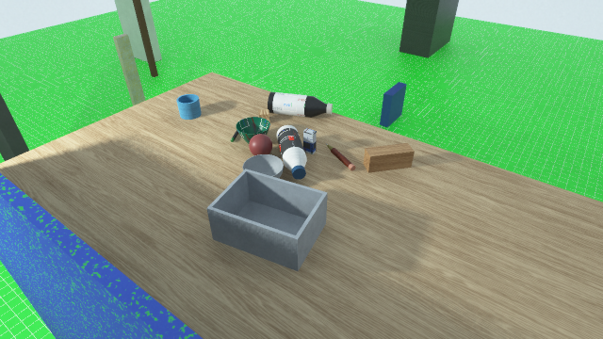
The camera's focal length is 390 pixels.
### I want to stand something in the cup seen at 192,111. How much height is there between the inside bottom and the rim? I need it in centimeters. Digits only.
4.8

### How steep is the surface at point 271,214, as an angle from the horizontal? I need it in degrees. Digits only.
0

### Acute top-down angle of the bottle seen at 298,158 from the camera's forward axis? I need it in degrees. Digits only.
11

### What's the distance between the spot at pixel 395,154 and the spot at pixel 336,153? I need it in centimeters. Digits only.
13.9

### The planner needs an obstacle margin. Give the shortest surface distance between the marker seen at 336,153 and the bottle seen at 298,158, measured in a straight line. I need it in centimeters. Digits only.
6.8

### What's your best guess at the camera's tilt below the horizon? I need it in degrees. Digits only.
37

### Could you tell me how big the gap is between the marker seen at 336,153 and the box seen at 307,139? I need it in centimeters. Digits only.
3.2

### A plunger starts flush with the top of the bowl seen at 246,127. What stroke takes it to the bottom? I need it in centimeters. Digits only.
4.4

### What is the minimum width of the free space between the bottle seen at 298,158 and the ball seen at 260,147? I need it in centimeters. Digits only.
1.6

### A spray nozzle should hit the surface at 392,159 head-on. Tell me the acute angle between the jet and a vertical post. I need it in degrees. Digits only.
90

